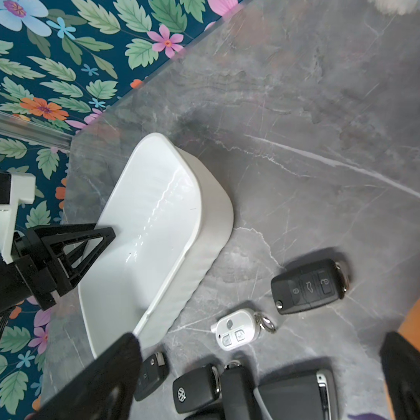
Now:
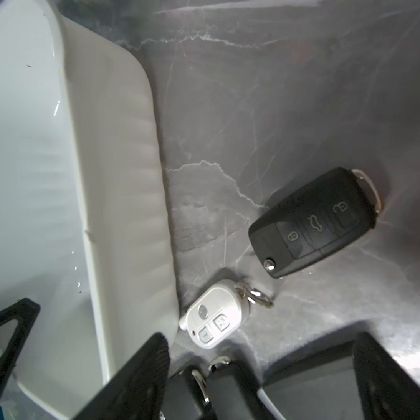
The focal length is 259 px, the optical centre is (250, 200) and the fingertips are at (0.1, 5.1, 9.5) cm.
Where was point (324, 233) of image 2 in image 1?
[313, 294]
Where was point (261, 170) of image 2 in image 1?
[286, 245]
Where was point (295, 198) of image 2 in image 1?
[301, 269]
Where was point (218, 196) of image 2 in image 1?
[257, 253]
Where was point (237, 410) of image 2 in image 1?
[237, 398]
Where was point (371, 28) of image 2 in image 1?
[359, 189]
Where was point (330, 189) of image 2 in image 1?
[321, 270]
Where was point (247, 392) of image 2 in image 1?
[247, 388]
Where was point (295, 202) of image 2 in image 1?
[301, 271]
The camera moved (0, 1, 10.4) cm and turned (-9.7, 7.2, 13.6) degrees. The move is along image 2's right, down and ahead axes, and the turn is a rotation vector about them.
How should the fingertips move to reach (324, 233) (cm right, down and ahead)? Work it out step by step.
Match in image 1: (313, 294)
Lens distortion: small, but non-square pixels can throw off triangulation
Depth ≈ 12.3 cm
Right of the camera = (x - centre x) · depth / focal length = (324 - 250) · 12.3 / 259 = 3.5 cm
Down from the camera = (y - centre y) · depth / focal length = (233 - 200) · 12.3 / 259 = 1.6 cm
Offset = (right, down, depth) - fingertips = (3.5, 1.6, 12.3) - (0.1, 5.1, 9.5) = (3.4, -3.5, 2.8) cm
Between the fingers? no
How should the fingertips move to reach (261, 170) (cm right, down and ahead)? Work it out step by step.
Match in image 1: (286, 245)
Lens distortion: small, but non-square pixels can throw off triangulation
Depth ≈ 15.4 cm
Right of the camera = (x - centre x) · depth / focal length = (261 - 250) · 15.4 / 259 = 0.7 cm
Down from the camera = (y - centre y) · depth / focal length = (170 - 200) · 15.4 / 259 = -1.8 cm
Offset = (right, down, depth) - fingertips = (0.7, -1.8, 15.4) - (0.1, 5.1, 9.5) = (0.6, -6.9, 5.9) cm
Between the fingers? no
